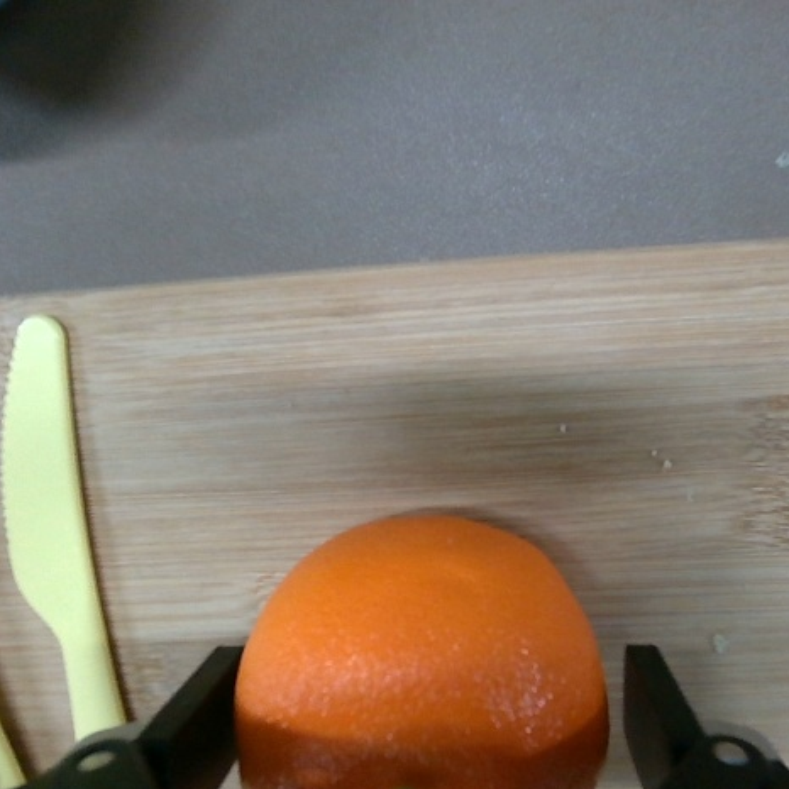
Out of the yellow knife seen at (x=49, y=491) and the orange seen at (x=422, y=652), the TCP is closer to the orange.
